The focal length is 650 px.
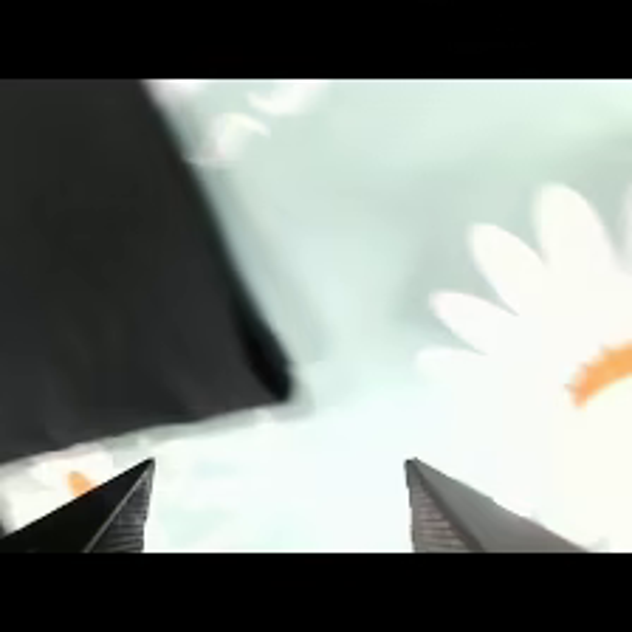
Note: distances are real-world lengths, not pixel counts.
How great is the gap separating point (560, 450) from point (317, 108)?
12.0 centimetres

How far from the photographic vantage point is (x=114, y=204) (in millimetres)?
244

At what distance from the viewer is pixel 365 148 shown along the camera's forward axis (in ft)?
0.577

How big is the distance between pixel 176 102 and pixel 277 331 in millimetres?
83

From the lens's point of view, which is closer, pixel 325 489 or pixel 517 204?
pixel 517 204

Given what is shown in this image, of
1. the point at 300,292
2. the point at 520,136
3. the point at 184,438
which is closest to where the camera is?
the point at 520,136

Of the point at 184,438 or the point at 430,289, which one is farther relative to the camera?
the point at 184,438

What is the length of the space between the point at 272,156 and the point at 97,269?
0.107 metres

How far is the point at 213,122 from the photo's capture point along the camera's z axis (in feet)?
0.663

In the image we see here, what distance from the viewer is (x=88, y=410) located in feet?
1.106

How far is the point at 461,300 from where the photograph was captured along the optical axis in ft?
0.600

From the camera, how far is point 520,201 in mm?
160

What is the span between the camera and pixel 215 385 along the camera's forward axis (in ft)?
0.877

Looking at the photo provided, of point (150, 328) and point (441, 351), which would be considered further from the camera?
point (150, 328)

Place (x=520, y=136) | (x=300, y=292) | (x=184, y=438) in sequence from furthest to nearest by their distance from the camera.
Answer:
(x=184, y=438)
(x=300, y=292)
(x=520, y=136)

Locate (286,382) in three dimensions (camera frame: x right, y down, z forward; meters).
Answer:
(0.004, 0.012, 0.243)

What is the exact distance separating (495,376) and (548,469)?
3.4 centimetres

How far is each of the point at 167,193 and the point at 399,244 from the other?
88mm

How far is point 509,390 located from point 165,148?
13.5cm

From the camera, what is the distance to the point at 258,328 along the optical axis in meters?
0.236

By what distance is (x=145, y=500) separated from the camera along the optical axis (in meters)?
0.185

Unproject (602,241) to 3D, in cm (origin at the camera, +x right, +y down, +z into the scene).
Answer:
(7.8, -2.6, 15.3)

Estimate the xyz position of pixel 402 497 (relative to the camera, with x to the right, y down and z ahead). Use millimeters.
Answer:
(47, 54, 240)
